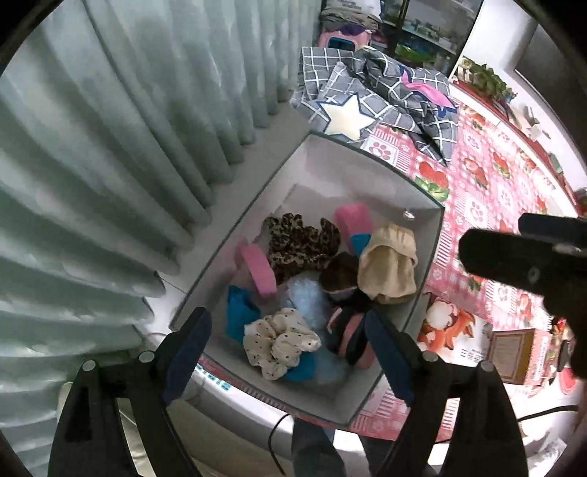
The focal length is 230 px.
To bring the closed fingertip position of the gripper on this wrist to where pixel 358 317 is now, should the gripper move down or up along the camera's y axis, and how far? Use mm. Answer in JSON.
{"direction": "down", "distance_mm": 35}

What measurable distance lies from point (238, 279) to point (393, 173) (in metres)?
0.241

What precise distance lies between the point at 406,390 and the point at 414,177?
0.392 m

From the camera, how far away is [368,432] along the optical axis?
0.717 ft

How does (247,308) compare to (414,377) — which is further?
(247,308)

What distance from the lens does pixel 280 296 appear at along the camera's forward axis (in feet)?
0.893

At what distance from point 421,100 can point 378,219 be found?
0.296 meters

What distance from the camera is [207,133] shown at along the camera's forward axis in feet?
0.981

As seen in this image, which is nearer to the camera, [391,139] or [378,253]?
[378,253]

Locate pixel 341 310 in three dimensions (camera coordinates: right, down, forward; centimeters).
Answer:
(5.7, 6.5, 23.1)

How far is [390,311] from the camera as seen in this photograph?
231 mm

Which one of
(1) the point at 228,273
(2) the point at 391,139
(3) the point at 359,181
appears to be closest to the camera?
(1) the point at 228,273

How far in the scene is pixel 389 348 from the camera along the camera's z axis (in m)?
0.081

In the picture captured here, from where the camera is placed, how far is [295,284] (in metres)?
0.256

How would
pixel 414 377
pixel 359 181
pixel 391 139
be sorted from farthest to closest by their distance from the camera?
pixel 391 139
pixel 359 181
pixel 414 377

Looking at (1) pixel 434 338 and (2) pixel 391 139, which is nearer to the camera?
(1) pixel 434 338

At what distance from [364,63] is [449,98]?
224mm

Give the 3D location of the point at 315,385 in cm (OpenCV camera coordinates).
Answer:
(3.4, 17.0, 24.6)

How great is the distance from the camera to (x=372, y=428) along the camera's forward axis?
22.3 cm

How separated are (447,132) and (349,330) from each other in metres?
0.429

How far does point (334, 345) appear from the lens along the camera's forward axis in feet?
0.761

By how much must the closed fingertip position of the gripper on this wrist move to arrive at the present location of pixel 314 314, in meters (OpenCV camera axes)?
(0.029, 0.038, 0.114)

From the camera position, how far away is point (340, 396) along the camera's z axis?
228 millimetres

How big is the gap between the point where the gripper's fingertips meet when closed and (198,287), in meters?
0.112

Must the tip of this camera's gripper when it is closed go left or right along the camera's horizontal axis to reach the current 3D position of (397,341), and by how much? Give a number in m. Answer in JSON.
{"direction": "right", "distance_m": 0.045}

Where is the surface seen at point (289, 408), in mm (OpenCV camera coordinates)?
(1, 145, 170)

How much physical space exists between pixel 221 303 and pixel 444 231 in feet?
1.237
